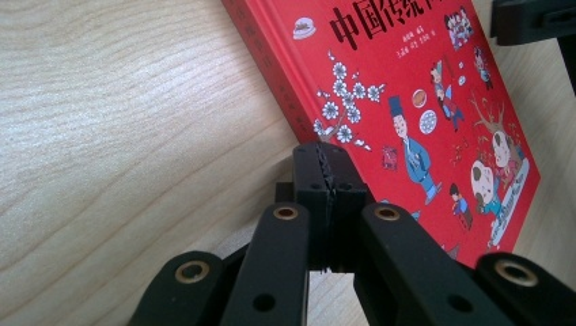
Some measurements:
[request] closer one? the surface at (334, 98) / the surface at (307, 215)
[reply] surface at (307, 215)
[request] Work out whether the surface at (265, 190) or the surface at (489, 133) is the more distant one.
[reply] surface at (489, 133)
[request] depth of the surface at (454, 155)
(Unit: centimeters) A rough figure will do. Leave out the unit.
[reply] 15
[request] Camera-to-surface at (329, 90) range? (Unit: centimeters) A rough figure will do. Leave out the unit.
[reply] 10
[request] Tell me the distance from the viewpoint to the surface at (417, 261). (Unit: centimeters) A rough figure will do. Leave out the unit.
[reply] 5
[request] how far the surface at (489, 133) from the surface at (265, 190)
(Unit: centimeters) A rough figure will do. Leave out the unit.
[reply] 16
